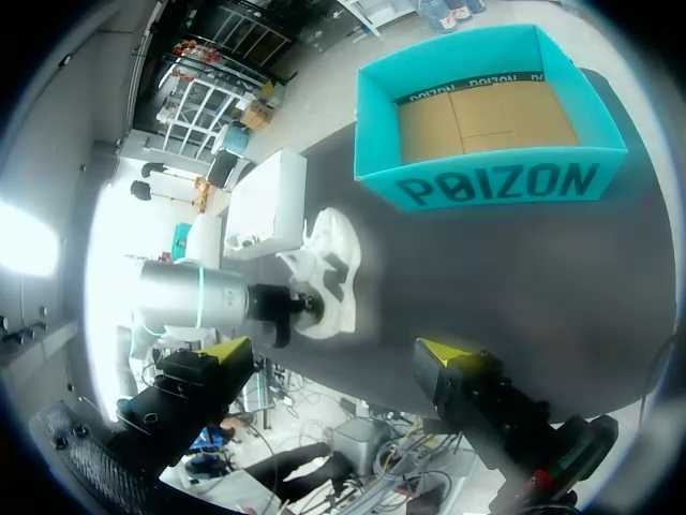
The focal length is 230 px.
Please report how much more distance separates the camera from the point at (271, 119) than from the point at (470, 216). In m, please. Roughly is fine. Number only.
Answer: 2.4
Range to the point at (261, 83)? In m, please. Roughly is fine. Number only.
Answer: 2.6
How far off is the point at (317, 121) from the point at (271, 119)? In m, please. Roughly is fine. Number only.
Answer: 1.3
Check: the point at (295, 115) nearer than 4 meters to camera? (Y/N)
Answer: Y
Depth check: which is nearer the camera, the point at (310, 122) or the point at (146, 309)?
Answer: point at (146, 309)
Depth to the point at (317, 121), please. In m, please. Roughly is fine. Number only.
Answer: 2.0
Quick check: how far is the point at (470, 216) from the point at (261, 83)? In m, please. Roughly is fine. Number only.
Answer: 3.7
